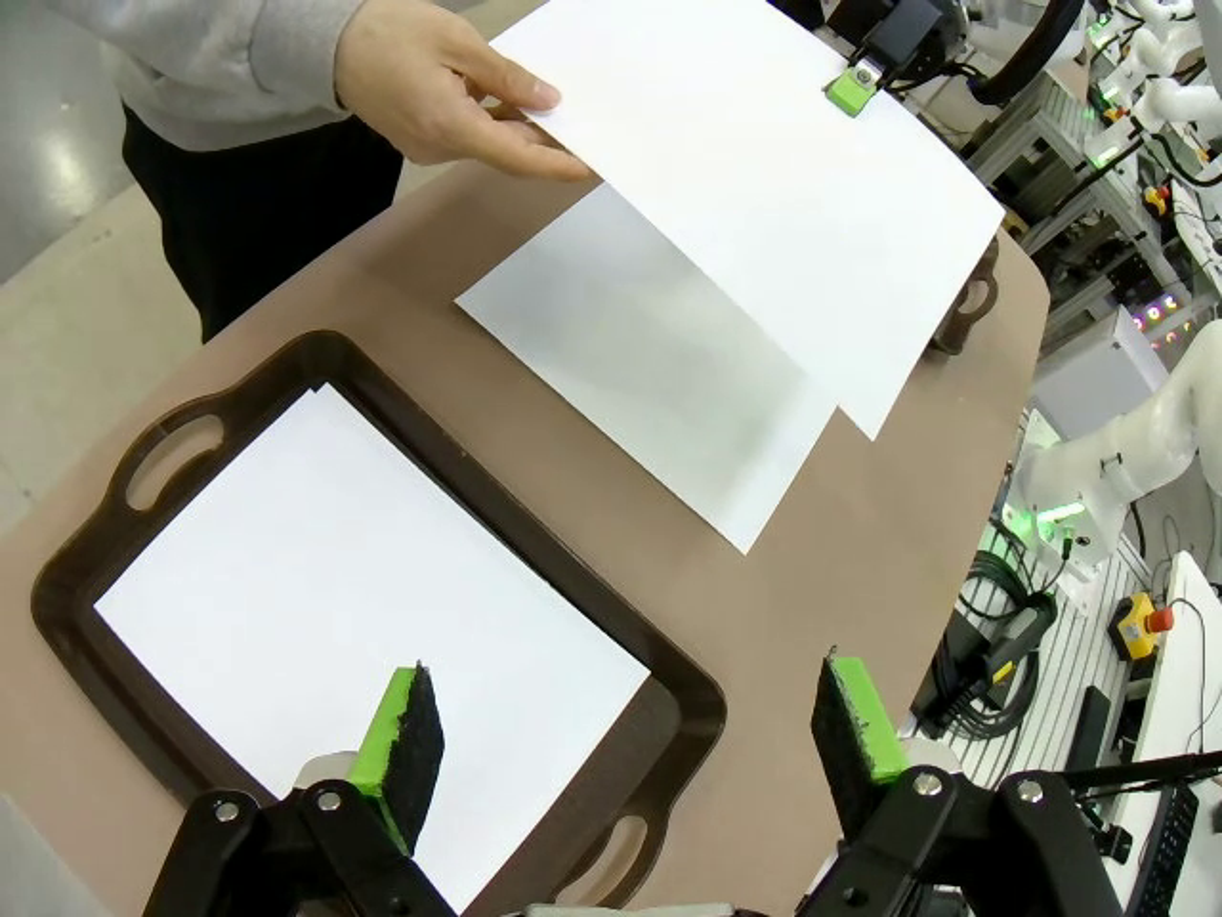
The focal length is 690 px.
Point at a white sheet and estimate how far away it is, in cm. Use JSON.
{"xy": [596, 304], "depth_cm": 54.8}
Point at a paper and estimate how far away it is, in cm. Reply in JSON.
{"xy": [319, 568], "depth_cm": 40.2}
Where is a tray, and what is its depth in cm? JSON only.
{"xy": [663, 734], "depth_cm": 44.0}
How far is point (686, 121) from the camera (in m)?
0.347
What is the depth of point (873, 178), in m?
0.373
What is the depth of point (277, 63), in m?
0.306
